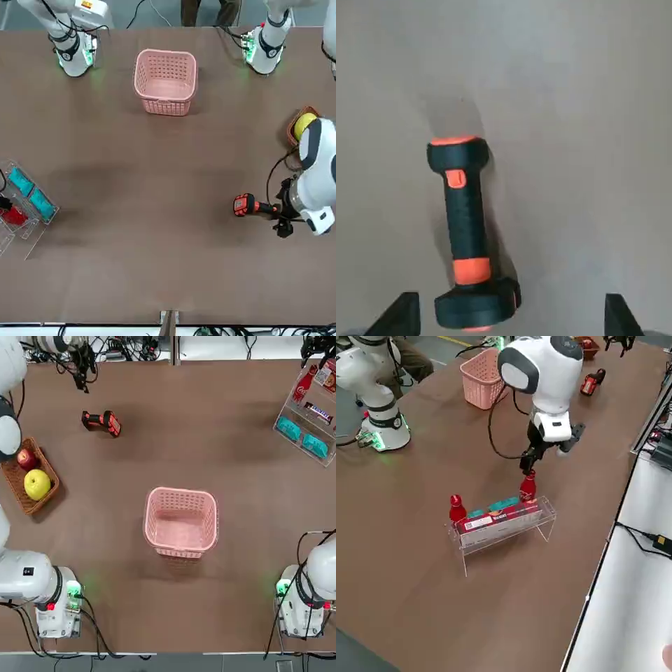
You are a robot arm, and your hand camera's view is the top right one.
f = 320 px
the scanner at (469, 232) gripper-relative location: 5 centimetres to the left, 1 centimetre up, 11 centimetres forward
